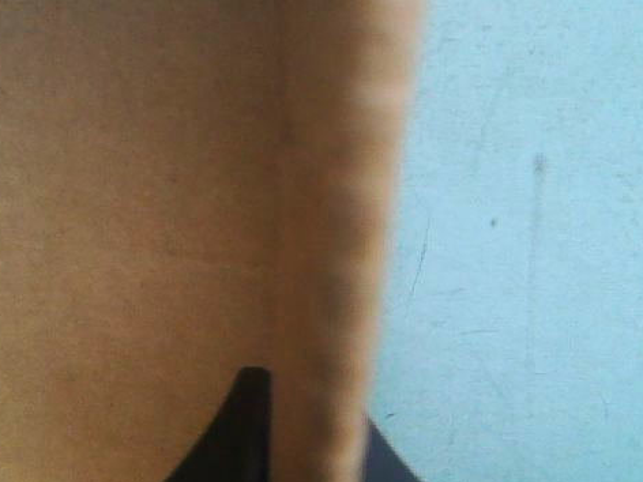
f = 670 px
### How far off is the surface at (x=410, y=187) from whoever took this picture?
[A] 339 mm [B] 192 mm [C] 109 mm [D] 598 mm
[A]

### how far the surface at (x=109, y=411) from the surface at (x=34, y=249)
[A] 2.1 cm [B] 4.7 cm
[B]

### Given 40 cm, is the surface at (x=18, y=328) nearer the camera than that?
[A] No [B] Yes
[B]

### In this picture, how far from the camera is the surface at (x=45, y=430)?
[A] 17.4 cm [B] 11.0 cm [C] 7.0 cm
[A]

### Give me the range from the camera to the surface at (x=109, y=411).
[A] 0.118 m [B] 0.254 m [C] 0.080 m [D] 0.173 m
[D]

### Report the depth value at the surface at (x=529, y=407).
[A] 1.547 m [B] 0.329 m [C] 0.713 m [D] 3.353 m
[B]

